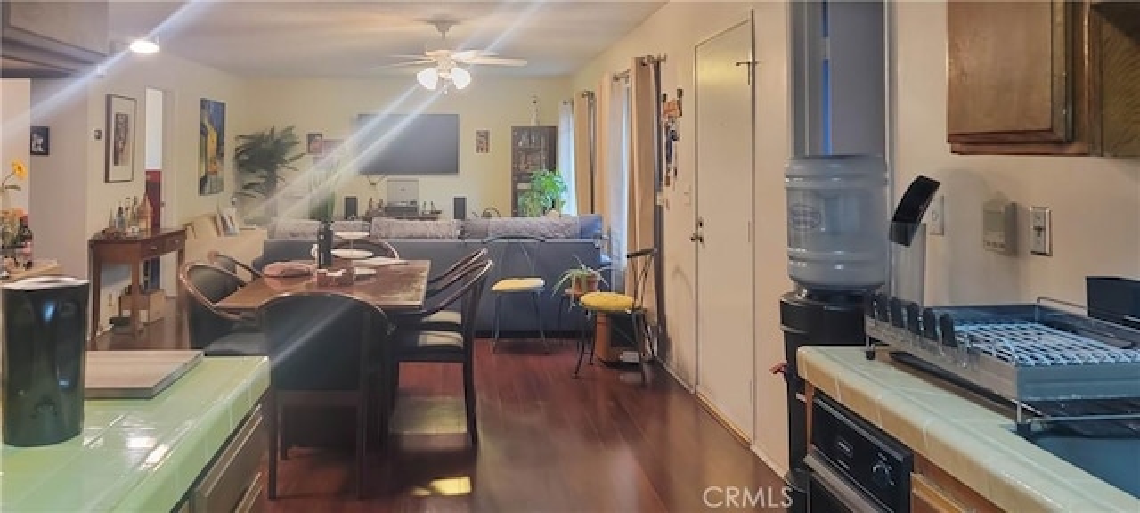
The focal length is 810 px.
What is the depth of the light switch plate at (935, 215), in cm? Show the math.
Endpoints: (937, 194), (937, 235)
Actual span ≈ 11.8 cm
Apparent span = 235 - 194 = 41 px
Distance = focal length × actual span / apparent span = 810 × 11.8 / 41 = 233.1 cm
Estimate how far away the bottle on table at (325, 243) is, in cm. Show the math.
Endpoints: (325, 219), (324, 267)
Actual span ≈ 24.1 cm
Apparent span = √((325 - 324)² + (267 - 219)²) = 48 px
Distance = focal length × actual span / apparent span = 810 × 24.1 / 48 = 406.7 cm
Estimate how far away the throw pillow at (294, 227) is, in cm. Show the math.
Endpoints: (268, 229), (318, 229)
Actual span ≈ 36.3 cm
Apparent span = 318 - 268 = 50 px
Distance = focal length × actual span / apparent span = 810 × 36.3 / 50 = 588.1 cm
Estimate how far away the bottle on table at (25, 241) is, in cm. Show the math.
Endpoints: (24, 213), (25, 269)
Actual span ≈ 31.7 cm
Apparent span = √((25 - 24)² + (269 - 213)²) = 56 px
Distance = focal length × actual span / apparent span = 810 × 31.7 / 56 = 458.5 cm
